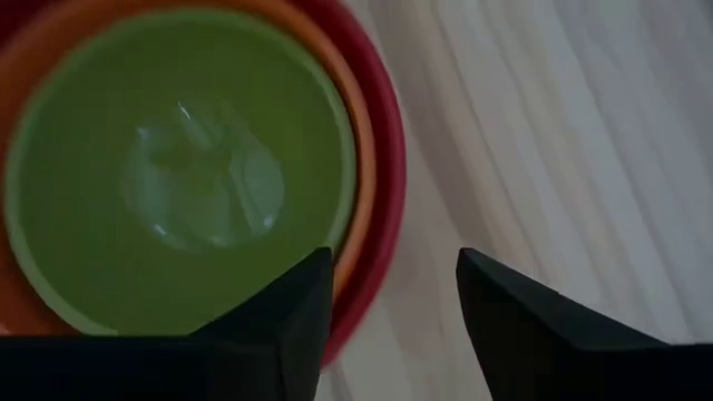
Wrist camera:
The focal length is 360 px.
### Please estimate how far the orange bowl located at (x=78, y=18) lies ahead of the gripper tips along its pointing axis.
Something like 5.1 in.

### Determine whether the green bowl located at (x=182, y=172) is positioned to the right of the gripper in the frame.
Nope.

### Left or right: which way must the jaws travel to line up with the red bowl located at (x=332, y=17)?
Pretty sure it's left.

### For alignment with the orange bowl located at (x=78, y=18), would you move the gripper left or right?
It's left for the orange bowl located at (x=78, y=18).

### Vertically, in the gripper's view, how far is the red bowl located at (x=332, y=17) from the jaws' center line?
Offset is 3.1 in up.

